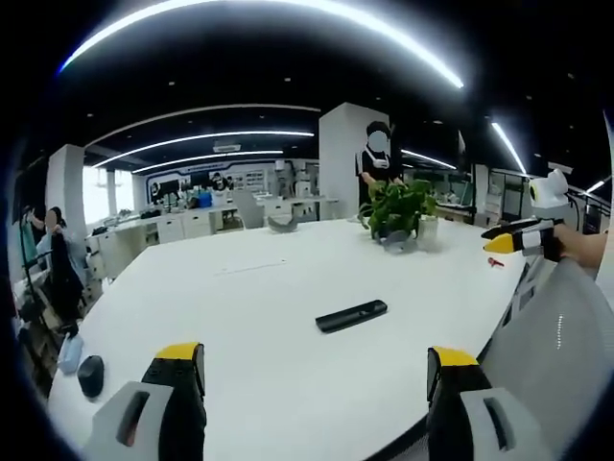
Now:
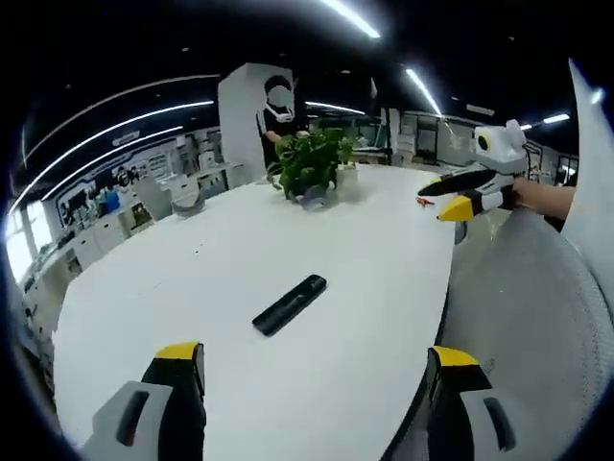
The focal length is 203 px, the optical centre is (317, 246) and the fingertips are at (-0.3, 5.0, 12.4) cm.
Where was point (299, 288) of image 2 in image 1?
[363, 306]
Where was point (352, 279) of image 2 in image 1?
[411, 310]
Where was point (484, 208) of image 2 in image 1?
[525, 247]
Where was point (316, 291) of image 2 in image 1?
[377, 312]
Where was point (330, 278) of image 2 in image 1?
[391, 304]
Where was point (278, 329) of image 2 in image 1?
[338, 330]
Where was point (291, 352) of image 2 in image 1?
[340, 351]
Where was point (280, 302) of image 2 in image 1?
[344, 312]
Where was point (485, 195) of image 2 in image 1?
[526, 233]
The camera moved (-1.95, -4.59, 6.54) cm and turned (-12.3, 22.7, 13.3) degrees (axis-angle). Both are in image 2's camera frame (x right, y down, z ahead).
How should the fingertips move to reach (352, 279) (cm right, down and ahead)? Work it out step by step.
Match in image 1: (411, 310)
Lens distortion: too large to triangulate
Depth by eye: about 38.1 cm
Right of the camera: about 6.8 cm
Down from the camera: about 6.3 cm
Offset = (right, down, depth) - fingertips = (6.8, 6.3, 38.1) - (-0.3, 5.0, 12.4) = (7.1, 1.3, 25.7) cm
Is that point where the fingertips would close? no
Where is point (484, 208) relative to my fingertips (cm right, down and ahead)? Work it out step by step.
Match in image 1: (525, 247)
Lens distortion: too large to triangulate
Depth by eye: about 19.8 cm
Right of the camera: about 22.4 cm
Down from the camera: about -5.1 cm
Offset = (right, down, depth) - fingertips = (22.4, -5.1, 19.8) - (-0.3, 5.0, 12.4) = (22.7, -10.1, 7.4) cm
Is that point where the fingertips would close? no
